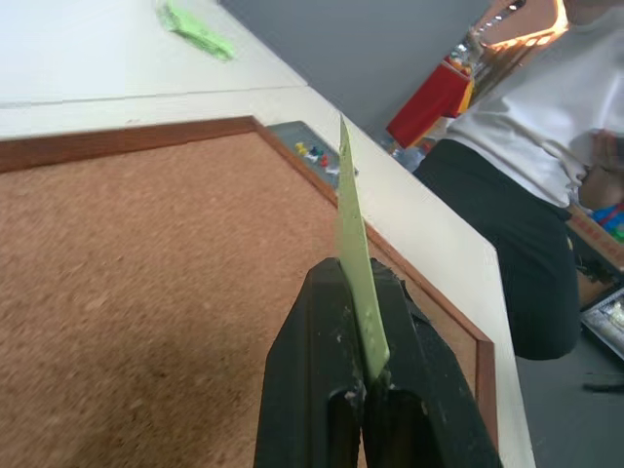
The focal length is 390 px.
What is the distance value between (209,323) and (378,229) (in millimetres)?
252

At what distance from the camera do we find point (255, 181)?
0.920ft

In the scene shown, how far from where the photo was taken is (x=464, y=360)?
288 millimetres

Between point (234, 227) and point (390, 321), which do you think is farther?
point (234, 227)

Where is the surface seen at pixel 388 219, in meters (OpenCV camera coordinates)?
(0.085, -0.018, 0.426)

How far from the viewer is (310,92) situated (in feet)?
2.067

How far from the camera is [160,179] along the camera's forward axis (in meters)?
0.217

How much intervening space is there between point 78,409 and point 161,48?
0.362m

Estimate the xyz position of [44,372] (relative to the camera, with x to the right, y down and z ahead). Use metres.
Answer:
(-0.084, 0.043, 0.120)

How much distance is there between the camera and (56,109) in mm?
222

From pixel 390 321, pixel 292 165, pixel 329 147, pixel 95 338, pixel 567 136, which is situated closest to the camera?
pixel 390 321

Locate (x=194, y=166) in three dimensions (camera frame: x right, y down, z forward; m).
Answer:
(-0.075, -0.045, 0.247)

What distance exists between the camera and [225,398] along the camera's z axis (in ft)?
0.494

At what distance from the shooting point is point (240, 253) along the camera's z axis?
0.706 ft

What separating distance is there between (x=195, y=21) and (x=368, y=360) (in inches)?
20.50

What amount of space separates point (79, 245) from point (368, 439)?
0.145 m

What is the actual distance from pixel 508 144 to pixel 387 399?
3.141 ft

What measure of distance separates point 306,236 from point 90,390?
0.169 m

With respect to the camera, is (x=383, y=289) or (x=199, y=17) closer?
(x=383, y=289)

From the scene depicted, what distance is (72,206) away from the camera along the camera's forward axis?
0.555 ft

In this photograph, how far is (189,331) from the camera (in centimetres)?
16.1

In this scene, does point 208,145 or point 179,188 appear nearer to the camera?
point 179,188

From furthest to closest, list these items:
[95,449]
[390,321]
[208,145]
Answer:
[208,145], [95,449], [390,321]
